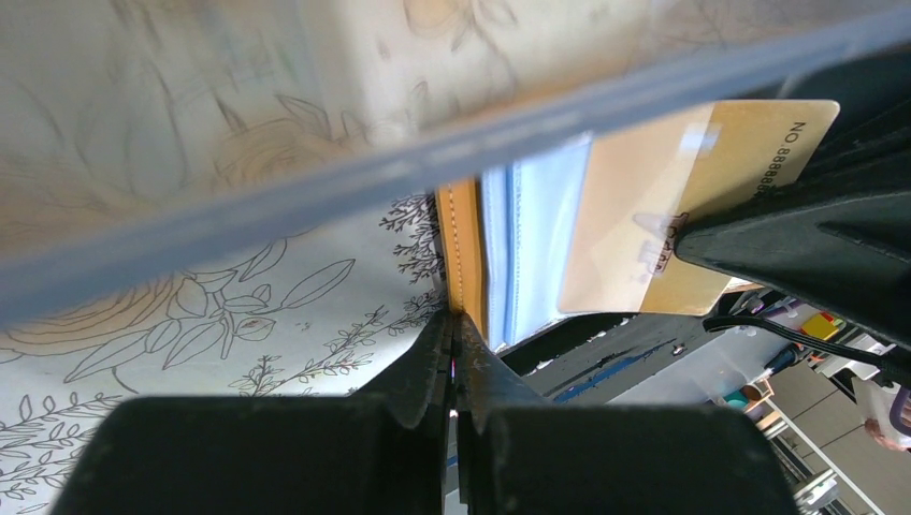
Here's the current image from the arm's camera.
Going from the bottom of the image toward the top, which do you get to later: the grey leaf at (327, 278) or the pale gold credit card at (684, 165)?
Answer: The pale gold credit card
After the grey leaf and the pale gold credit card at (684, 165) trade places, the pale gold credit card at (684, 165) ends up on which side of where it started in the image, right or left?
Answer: Left
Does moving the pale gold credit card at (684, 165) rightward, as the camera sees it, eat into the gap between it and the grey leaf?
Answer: No
